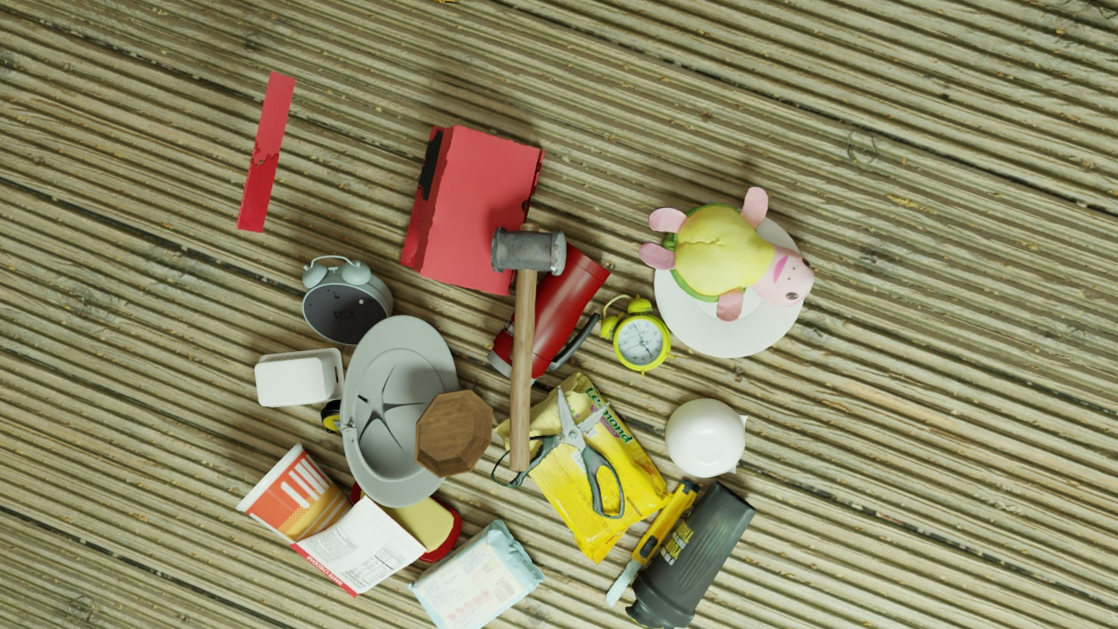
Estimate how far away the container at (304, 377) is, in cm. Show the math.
Edge pixels: (255, 382), (344, 373)
Physical size parallel to the image plane: about 13.2 cm
Size in the image = sqrt((344 - 255)^2 + (382 - 373)^2) = 89 px
Focal length: about 800 px
Distance = focal length * physical size / size in the image = 800 * 13.2 / 89 = 118.7 cm
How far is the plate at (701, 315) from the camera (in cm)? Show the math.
Edge pixels: (658, 311), (796, 246)
Physical size parallel to the image plane: about 21.5 cm
Size in the image = sqrt((796 - 658)^2 + (311 - 246)^2) = 153 px
Distance = focal length * physical size / size in the image = 800 * 21.5 / 153 = 112.4 cm
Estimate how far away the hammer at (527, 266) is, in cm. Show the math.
Edge pixels: (526, 228), (526, 470)
Physical size parallel to the image plane: about 32.2 cm
Size in the image = 470 - 228 = 242 px
Distance = focal length * physical size / size in the image = 800 * 32.2 / 242 = 106.4 cm
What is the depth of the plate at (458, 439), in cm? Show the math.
Edge pixels: (453, 391), (452, 475)
Physical size parallel to the image plane: about 11.8 cm
Size in the image = sqrt((453 - 452)^2 + (475 - 391)^2) = 84 px
Distance = focal length * physical size / size in the image = 800 * 11.8 / 84 = 112.4 cm
